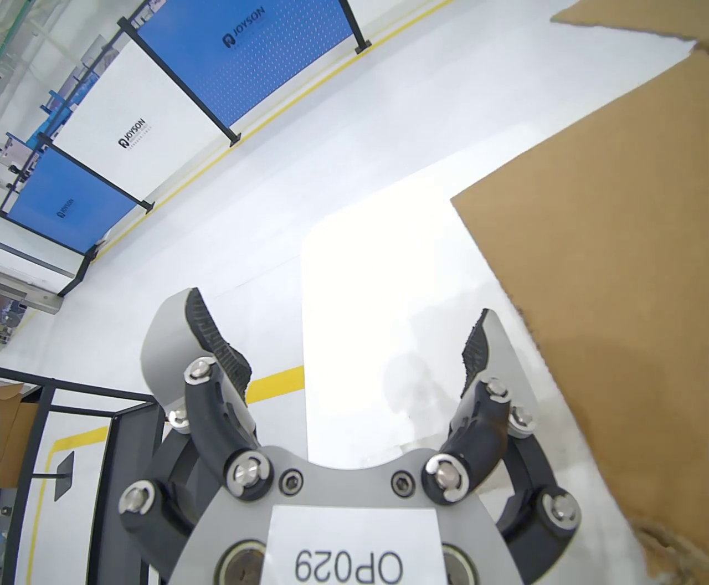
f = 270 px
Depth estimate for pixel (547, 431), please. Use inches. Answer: Approximately 7 inches.
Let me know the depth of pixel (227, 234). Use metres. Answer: It's 1.88 metres away.
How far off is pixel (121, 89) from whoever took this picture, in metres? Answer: That's 2.12 metres.
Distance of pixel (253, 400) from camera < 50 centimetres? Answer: no
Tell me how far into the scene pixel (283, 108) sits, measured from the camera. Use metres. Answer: Around 2.34 metres.
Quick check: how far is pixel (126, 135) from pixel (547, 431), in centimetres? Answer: roughly 361 centimetres
